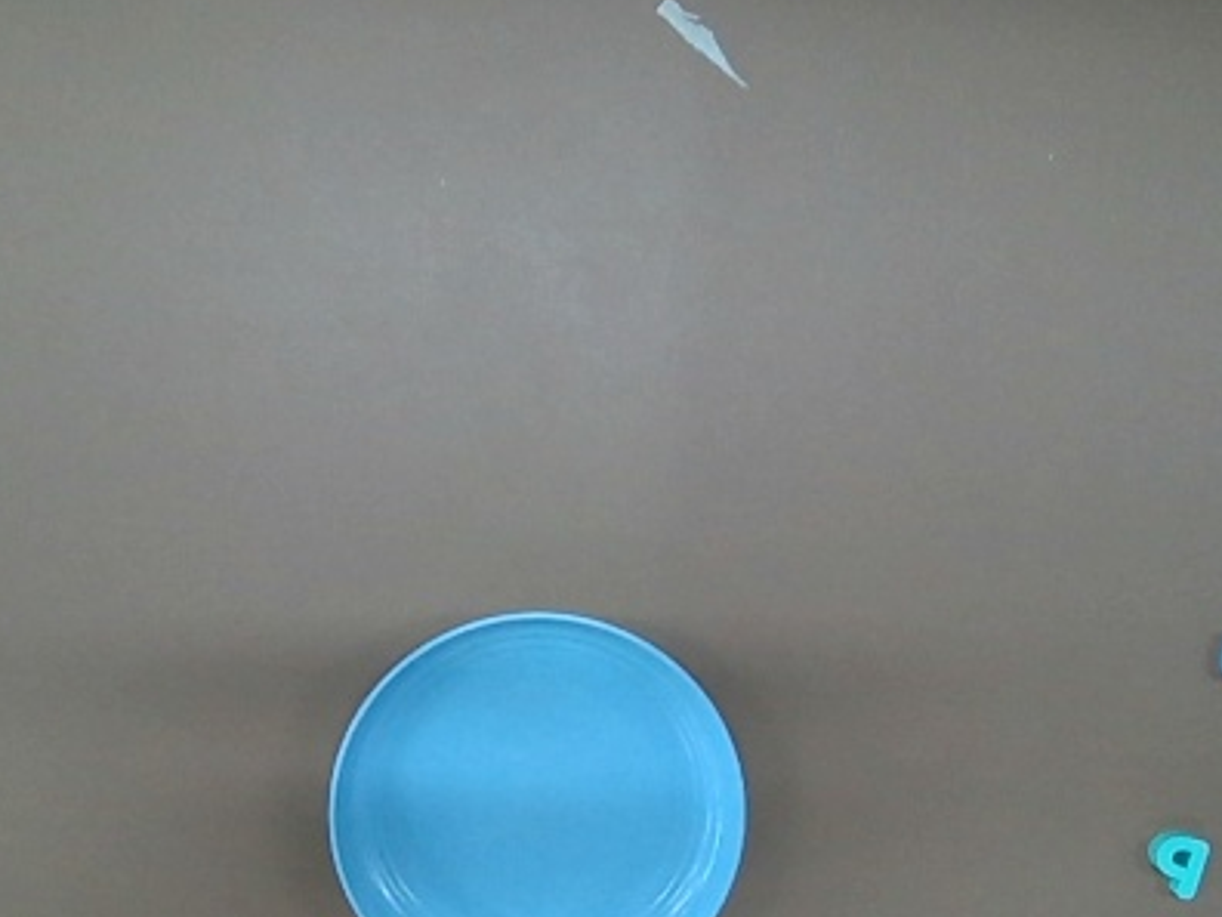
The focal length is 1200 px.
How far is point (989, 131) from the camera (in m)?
0.559
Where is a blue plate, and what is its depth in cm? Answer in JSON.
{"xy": [538, 807], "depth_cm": 58.6}
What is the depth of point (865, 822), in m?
0.594
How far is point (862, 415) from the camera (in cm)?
57.3
